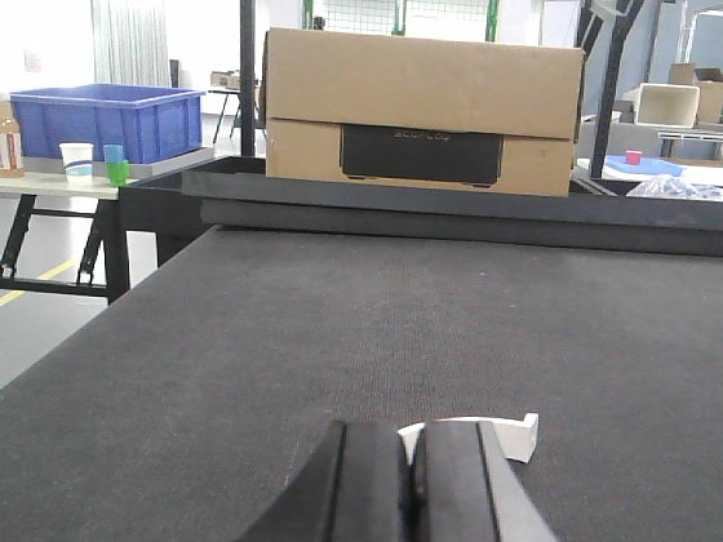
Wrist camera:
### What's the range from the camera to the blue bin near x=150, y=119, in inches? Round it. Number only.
62

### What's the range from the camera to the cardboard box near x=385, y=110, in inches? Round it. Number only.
37

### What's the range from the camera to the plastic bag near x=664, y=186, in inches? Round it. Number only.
69

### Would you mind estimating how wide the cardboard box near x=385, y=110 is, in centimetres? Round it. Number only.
21

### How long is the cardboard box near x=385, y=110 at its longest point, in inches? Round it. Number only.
18

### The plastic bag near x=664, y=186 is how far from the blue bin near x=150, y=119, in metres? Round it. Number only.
1.36

